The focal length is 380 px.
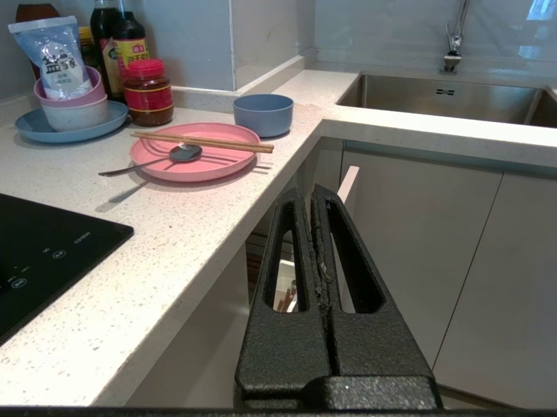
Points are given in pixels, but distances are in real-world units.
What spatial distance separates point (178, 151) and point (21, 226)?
0.807ft

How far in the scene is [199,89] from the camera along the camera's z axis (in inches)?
32.49

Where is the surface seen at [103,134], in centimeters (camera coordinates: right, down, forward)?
(-32.1, -13.7, 68.3)

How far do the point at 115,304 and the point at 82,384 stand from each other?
0.081 m

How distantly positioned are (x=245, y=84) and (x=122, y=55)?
25.5 cm

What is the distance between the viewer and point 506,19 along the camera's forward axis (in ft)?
3.547

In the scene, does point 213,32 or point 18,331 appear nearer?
point 18,331

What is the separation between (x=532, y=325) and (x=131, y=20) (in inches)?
43.80

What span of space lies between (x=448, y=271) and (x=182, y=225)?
69.9 cm

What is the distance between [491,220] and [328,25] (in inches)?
32.81

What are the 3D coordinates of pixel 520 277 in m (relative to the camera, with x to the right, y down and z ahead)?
(0.540, 0.154, 0.842)

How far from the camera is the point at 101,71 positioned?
0.797 metres

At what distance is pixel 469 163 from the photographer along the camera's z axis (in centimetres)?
75.1

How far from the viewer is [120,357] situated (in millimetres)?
297

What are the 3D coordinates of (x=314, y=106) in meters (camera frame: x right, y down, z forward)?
(0.081, -0.231, 0.857)

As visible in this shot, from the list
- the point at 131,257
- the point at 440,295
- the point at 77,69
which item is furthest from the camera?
the point at 440,295

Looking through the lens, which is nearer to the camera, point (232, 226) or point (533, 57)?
point (232, 226)

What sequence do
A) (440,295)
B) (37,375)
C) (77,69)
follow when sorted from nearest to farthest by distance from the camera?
(37,375), (77,69), (440,295)

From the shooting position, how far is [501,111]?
1110mm

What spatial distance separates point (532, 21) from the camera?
106.1 cm

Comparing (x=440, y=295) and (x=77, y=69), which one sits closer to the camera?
(x=77, y=69)

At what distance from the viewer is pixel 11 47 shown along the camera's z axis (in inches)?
29.17

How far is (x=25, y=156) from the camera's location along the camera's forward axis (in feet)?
2.008
